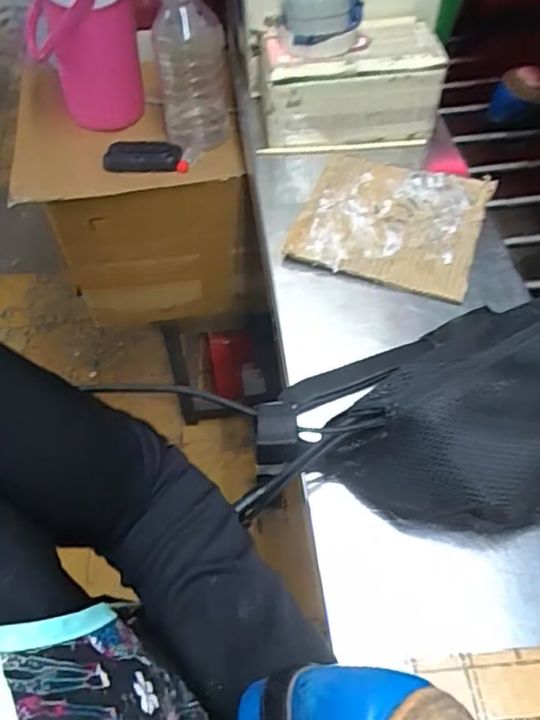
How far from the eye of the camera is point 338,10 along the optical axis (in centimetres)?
63.2

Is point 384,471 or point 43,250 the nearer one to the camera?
point 384,471

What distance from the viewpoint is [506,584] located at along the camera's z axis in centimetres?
40.1

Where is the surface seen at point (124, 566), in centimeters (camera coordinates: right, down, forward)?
(-8.7, 12.3, 34.1)

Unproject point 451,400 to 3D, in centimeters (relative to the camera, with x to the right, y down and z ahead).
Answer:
(12.1, 2.8, 39.4)

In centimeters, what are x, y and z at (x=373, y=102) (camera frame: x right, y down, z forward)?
(11.4, -28.6, 65.7)

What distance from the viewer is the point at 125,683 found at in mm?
211

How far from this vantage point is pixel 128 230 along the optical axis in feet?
2.79

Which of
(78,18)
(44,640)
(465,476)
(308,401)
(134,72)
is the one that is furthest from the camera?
(134,72)

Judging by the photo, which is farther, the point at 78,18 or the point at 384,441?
the point at 78,18

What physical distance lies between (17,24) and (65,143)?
201.8 cm

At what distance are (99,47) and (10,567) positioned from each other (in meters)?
0.79

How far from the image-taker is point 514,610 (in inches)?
15.32

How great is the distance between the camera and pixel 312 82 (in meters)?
0.64

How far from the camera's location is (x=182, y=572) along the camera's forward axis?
31.8cm

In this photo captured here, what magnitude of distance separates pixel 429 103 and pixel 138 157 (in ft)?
1.27

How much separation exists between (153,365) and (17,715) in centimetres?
137.1

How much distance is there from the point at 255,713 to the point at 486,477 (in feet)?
0.74

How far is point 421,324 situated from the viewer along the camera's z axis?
1.746 ft

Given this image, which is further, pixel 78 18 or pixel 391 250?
pixel 78 18

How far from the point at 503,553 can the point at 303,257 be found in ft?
1.05

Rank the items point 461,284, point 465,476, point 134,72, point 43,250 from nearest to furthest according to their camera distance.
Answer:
1. point 465,476
2. point 461,284
3. point 134,72
4. point 43,250

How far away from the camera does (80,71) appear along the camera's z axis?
832 millimetres
